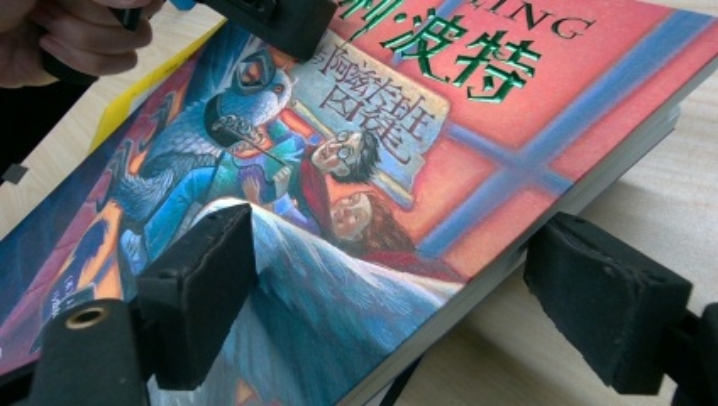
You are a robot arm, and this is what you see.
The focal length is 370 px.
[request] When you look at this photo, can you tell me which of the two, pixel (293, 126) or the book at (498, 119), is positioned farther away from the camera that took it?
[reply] Pixel (293, 126)
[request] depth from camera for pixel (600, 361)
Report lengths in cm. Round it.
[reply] About 7 centimetres
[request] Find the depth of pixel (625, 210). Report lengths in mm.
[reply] About 128 millimetres
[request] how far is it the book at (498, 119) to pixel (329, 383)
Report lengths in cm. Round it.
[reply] About 9 centimetres
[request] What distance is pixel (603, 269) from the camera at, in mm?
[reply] About 66 millimetres
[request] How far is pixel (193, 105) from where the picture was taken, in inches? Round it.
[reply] About 7 inches
